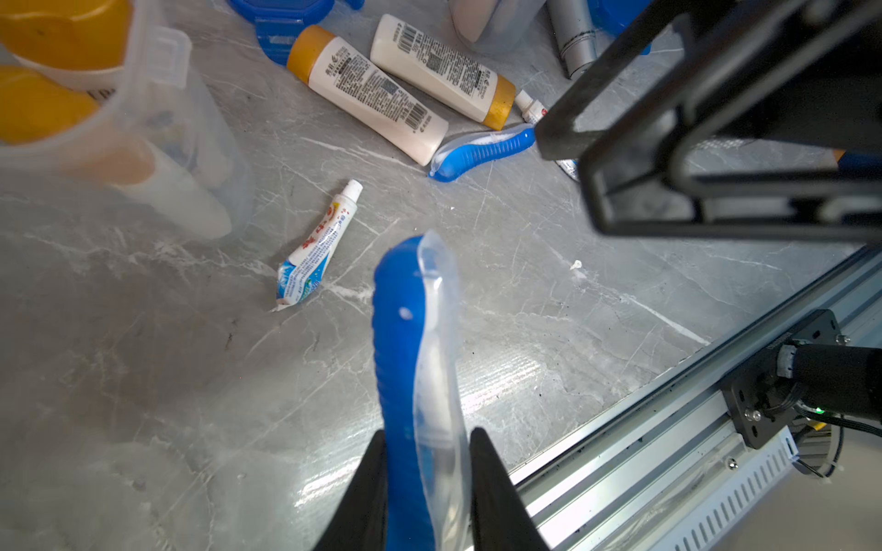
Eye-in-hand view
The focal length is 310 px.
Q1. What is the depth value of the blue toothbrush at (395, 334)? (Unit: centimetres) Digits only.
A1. 6

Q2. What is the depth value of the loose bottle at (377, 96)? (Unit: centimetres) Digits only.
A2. 22

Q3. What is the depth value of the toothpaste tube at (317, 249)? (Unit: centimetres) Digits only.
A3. 21

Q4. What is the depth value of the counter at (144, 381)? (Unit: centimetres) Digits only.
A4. 19

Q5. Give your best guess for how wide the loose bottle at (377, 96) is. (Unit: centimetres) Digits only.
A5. 4

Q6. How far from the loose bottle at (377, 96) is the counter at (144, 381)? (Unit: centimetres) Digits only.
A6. 23

